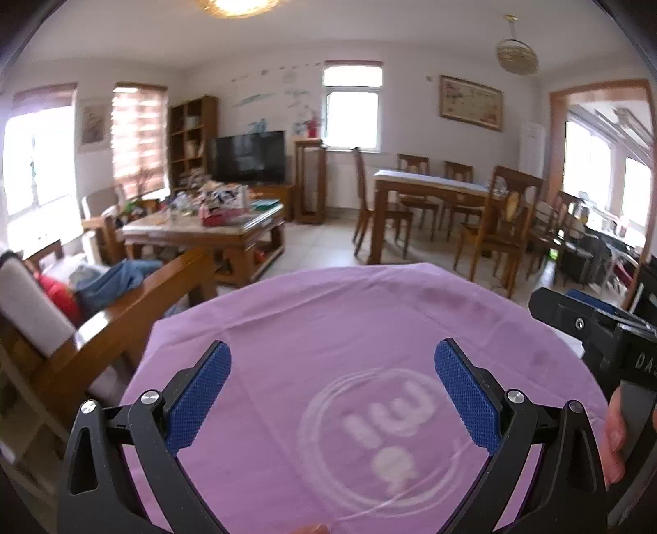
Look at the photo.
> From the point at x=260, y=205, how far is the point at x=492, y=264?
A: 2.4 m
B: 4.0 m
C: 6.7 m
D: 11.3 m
A
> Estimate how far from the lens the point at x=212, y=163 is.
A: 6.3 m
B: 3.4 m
B
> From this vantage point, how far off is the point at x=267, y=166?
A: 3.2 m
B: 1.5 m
A
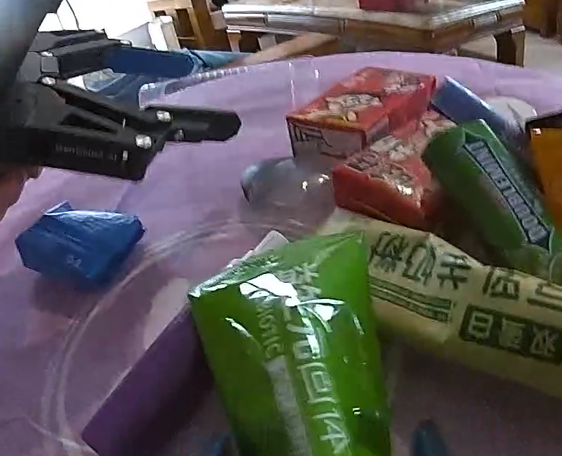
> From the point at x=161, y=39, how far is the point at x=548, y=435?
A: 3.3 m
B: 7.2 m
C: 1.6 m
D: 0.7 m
A
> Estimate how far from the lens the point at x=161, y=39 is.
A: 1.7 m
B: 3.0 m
B
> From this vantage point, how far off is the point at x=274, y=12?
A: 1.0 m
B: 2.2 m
B
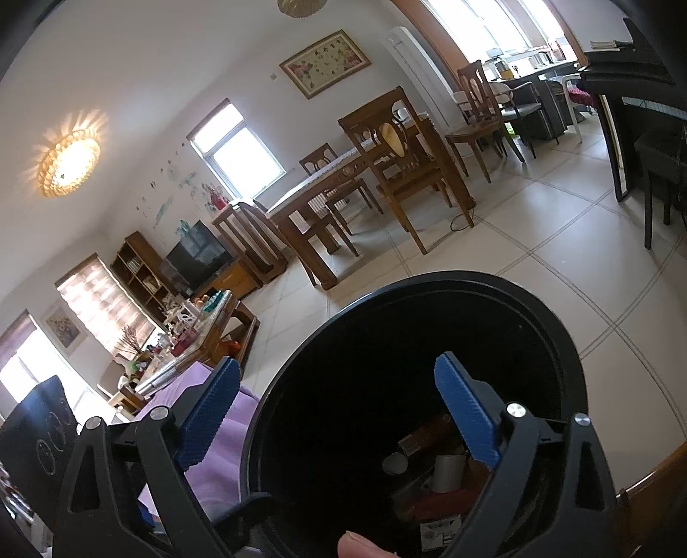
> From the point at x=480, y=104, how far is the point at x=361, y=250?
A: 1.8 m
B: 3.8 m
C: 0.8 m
A
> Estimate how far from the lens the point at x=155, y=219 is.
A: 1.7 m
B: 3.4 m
B
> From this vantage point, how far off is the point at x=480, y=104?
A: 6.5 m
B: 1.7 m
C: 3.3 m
B
